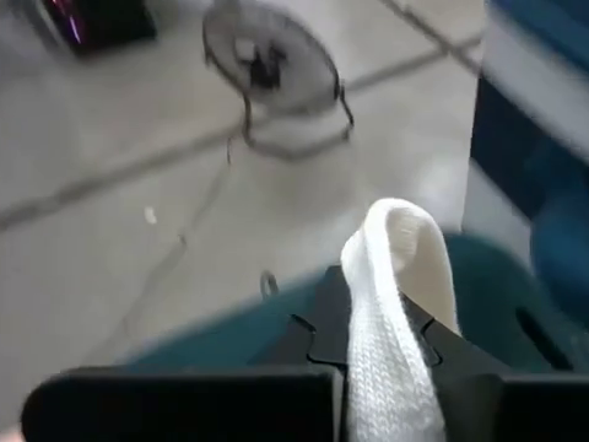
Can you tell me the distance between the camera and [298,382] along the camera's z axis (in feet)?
0.115

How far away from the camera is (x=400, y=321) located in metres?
0.072

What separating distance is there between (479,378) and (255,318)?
9.00 inches

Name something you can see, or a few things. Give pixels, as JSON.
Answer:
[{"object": "sock", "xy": [395, 247]}]

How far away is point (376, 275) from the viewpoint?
0.090 m

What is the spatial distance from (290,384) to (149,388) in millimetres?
12

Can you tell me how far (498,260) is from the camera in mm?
249

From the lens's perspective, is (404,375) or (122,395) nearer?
(122,395)

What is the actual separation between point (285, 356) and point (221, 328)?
208mm

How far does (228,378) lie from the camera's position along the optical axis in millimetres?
35

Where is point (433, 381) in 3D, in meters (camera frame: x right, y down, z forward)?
(0.019, 0.022, 0.053)

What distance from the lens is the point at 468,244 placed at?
0.255 metres

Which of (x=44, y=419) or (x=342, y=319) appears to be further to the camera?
(x=342, y=319)

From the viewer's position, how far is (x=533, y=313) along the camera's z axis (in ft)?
0.806

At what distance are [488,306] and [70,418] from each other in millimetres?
285

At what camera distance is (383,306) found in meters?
0.080

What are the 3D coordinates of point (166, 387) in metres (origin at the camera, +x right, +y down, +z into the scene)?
(-0.011, 0.015, 0.035)
